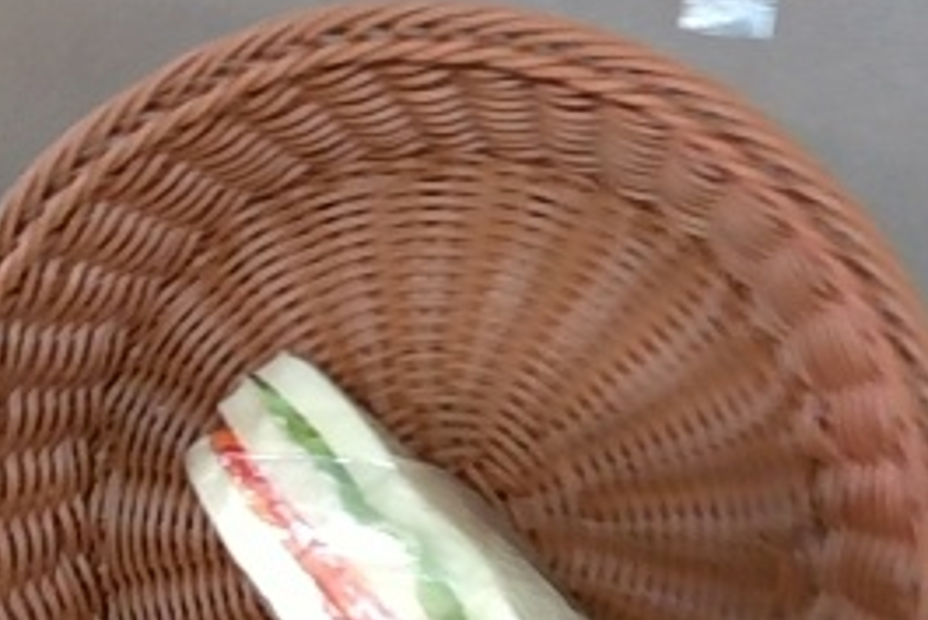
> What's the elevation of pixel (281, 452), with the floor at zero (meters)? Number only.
0.059
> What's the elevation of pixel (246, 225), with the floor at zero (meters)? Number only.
0.018
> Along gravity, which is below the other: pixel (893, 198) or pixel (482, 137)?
pixel (893, 198)
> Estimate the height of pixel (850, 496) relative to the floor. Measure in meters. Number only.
0.030
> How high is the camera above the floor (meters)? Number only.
0.411
